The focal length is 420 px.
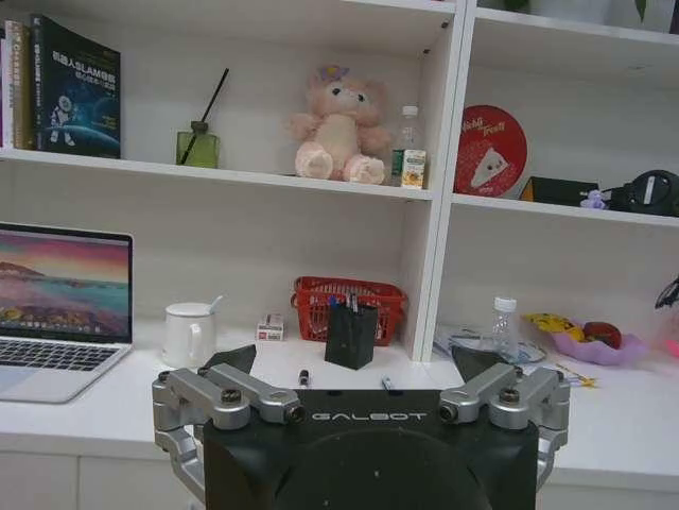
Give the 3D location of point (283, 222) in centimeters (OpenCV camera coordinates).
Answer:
(-12.6, -9.0, 101.8)

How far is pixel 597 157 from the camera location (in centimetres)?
103.8

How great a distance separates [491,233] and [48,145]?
3.282ft

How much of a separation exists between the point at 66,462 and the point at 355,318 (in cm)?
46.4

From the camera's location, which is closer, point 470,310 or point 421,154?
point 421,154

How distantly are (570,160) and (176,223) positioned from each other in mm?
988

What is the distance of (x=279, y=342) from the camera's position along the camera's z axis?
2.864 feet

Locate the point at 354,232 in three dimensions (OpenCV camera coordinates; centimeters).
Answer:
(4.8, -6.7, 103.1)

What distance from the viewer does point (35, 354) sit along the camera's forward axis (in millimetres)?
658

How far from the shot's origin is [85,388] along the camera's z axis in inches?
23.26

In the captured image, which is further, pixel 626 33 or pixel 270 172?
pixel 270 172

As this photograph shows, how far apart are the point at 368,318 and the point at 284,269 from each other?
33.5cm

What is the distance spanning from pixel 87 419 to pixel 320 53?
86.3 cm

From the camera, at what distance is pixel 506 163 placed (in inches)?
37.43

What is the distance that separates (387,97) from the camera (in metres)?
0.98

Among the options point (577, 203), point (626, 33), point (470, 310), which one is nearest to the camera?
point (626, 33)

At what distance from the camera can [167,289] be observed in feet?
3.37

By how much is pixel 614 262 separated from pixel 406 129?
68.3 centimetres

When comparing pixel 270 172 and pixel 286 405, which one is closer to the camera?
pixel 286 405

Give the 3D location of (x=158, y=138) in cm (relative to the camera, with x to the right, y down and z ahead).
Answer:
(-41.8, -28.6, 97.7)

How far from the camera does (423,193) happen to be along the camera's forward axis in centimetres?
79.4

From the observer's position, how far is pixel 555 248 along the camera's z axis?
1.07 metres

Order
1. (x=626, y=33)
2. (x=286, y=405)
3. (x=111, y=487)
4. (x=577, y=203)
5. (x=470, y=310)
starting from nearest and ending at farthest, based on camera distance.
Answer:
(x=286, y=405) → (x=111, y=487) → (x=626, y=33) → (x=577, y=203) → (x=470, y=310)
